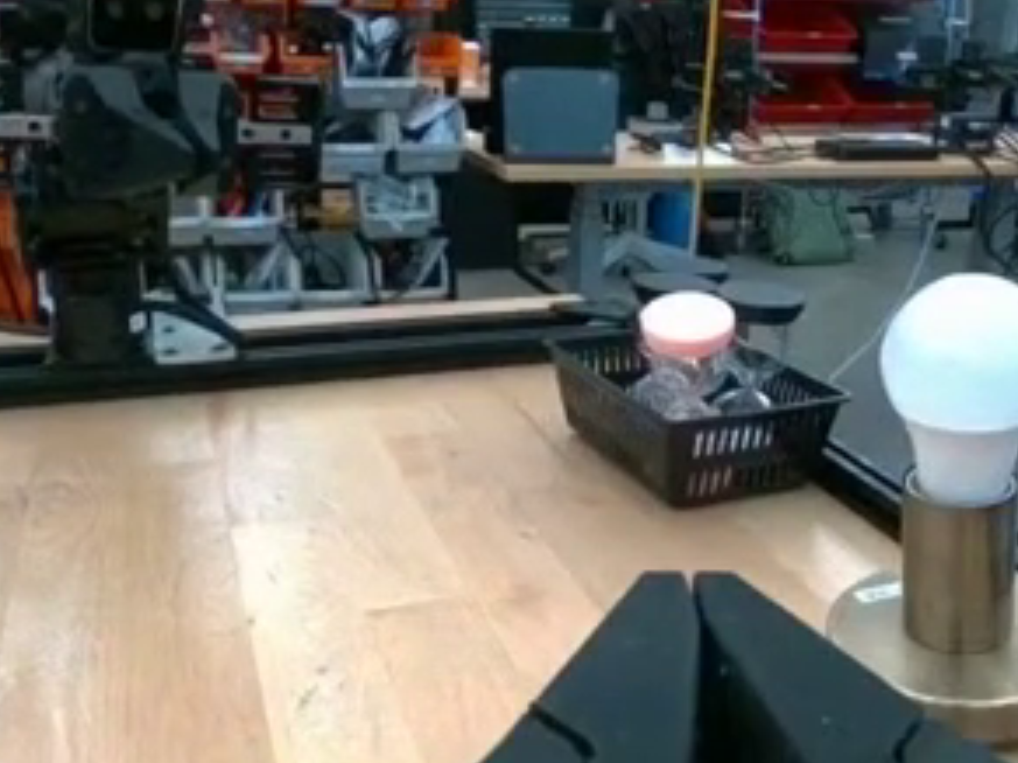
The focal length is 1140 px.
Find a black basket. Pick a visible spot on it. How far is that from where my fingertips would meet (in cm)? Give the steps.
Where the fingertips would meet: at (685, 613), depth ≈ 10.9 cm
Black basket: at (722, 456), depth ≈ 57.9 cm
Forward = object depth − fingertip depth = 57.9 − 10.9 = 47.0 cm
Right of the fingertips ≈ 6.4 cm
Down from the fingertips ≈ 0.0 cm
Straight-line distance = √(forward² + right² + down²) = √(47.0² + 6.4² + 0.0²) = 47.4 cm
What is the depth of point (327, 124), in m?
2.32
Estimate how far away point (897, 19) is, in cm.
375.2
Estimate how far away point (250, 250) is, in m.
2.31
